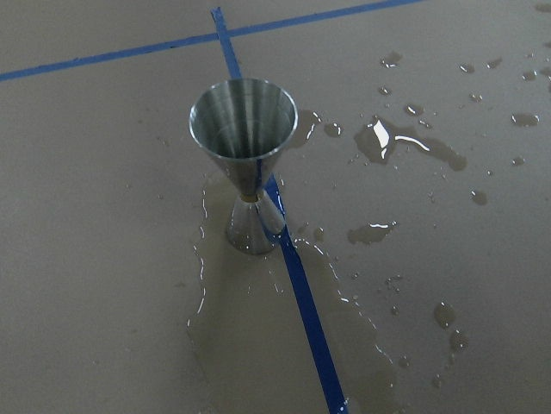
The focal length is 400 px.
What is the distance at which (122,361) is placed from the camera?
23.8cm

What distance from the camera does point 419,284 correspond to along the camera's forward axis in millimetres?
259

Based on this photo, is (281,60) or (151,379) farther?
(281,60)

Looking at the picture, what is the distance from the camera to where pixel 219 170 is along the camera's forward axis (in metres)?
0.302

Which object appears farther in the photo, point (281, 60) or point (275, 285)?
point (281, 60)

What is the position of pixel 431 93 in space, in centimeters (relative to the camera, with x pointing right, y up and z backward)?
(13.1, 9.7, -33.6)

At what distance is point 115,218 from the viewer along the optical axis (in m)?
0.284

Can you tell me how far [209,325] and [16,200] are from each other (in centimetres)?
17.3

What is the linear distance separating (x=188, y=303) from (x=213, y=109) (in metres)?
0.127

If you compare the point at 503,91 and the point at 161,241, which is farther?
the point at 503,91

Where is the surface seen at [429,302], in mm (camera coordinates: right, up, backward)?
(97, -59, -253)

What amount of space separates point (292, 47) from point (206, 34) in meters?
0.082

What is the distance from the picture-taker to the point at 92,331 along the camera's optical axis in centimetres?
24.7

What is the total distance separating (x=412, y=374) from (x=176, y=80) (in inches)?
11.37

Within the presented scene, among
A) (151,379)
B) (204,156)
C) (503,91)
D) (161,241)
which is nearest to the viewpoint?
(151,379)

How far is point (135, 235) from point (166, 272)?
0.122 ft

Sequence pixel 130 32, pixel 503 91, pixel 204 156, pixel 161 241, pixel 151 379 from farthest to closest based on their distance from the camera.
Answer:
pixel 130 32 → pixel 503 91 → pixel 204 156 → pixel 161 241 → pixel 151 379

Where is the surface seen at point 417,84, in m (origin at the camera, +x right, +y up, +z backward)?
(0.120, 0.106, -0.340)

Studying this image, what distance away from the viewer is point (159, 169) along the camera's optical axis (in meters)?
0.303

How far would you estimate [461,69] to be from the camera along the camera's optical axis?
0.348m

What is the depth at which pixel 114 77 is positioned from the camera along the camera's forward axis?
0.349m

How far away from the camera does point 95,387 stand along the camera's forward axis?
23.2 cm

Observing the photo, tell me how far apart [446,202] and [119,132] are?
0.256 m
